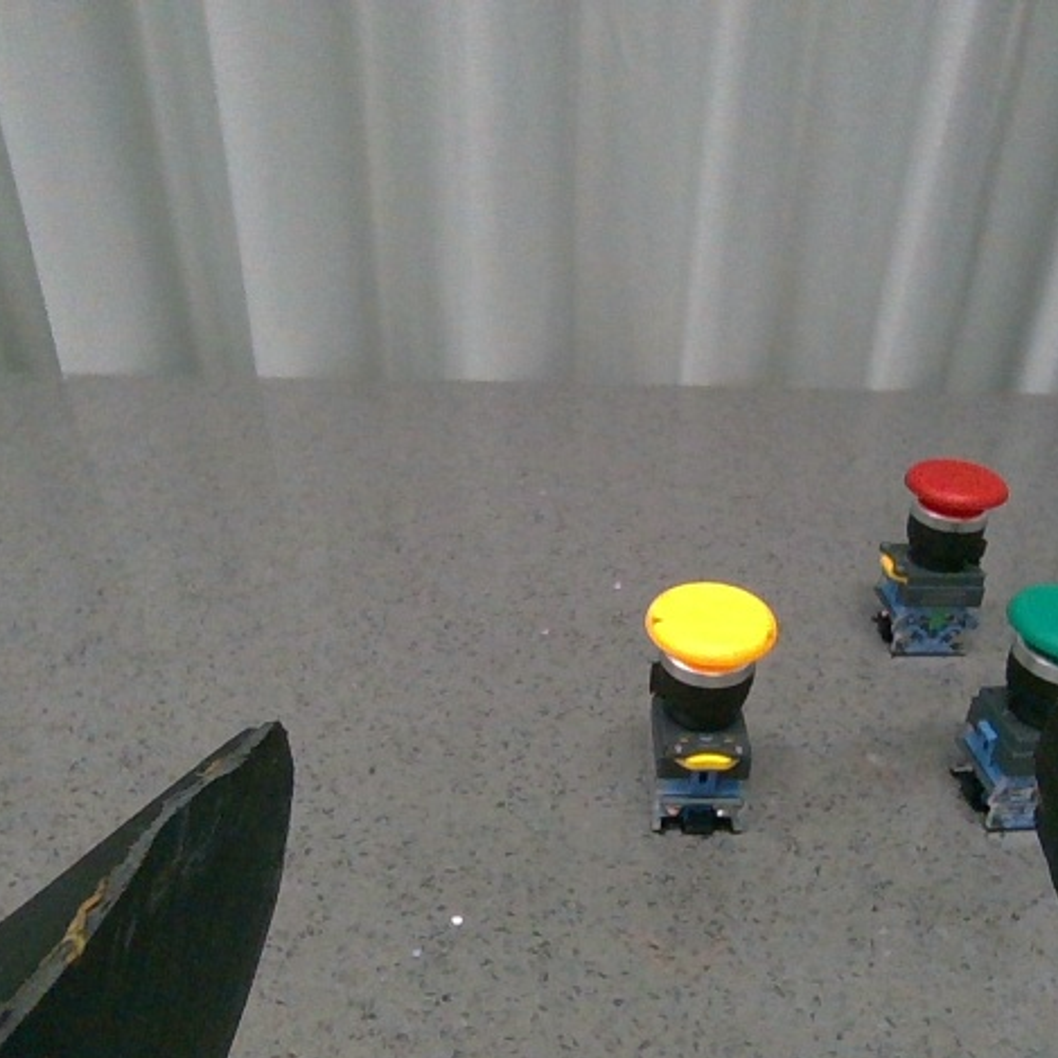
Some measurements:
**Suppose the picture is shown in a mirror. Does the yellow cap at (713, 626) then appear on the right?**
no

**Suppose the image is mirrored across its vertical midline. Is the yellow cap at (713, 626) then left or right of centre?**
left

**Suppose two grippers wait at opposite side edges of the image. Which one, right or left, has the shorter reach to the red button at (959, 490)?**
right

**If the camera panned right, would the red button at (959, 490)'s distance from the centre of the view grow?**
no

